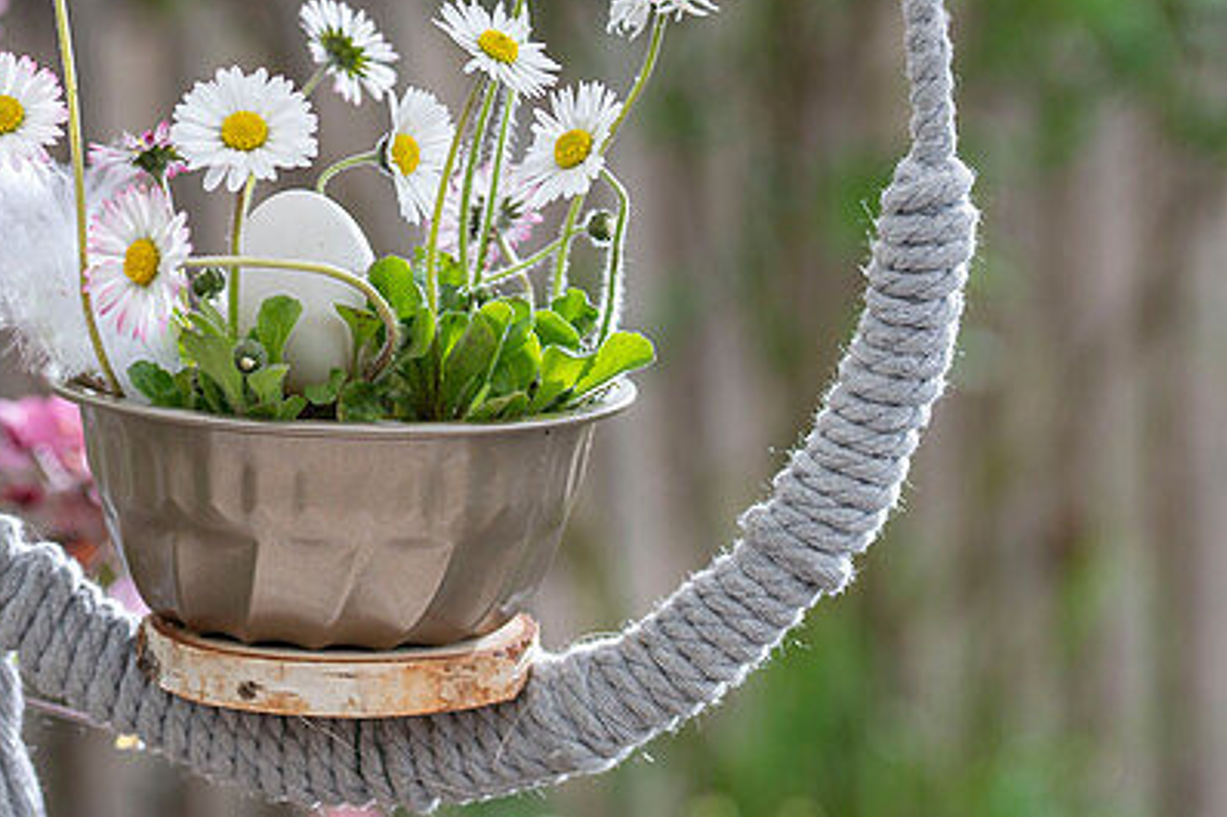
[request] Using depth, how far is the daisy stem at (75, 140) from the ceramic flower pot at (337, 516)?
[reply] ~9.0 centimeters
[request] Measure longest side of the wooden disc base.
[reply] ~6.3 centimeters
